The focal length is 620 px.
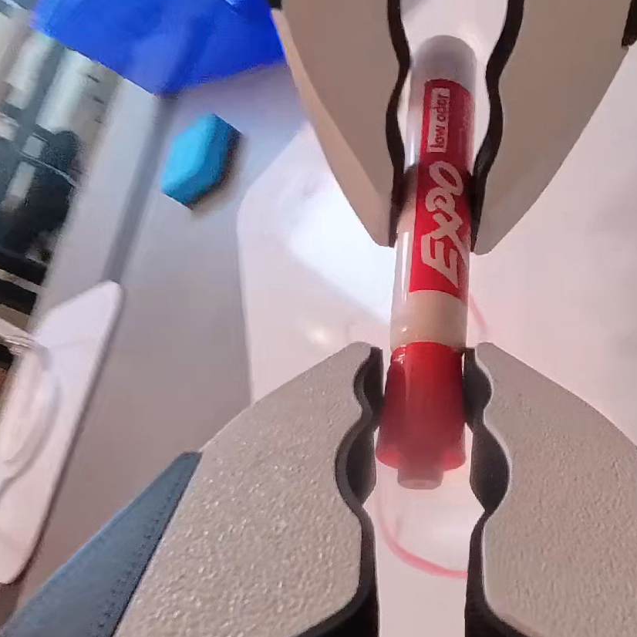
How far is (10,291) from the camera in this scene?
210.7 cm

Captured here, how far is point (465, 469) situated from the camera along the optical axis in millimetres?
191

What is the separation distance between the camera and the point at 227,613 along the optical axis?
0.070 m

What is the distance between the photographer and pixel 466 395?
12.0cm

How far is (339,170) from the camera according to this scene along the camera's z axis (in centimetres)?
15.2

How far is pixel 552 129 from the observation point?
133 millimetres

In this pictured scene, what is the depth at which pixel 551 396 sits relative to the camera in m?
0.102

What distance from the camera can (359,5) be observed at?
12.9cm
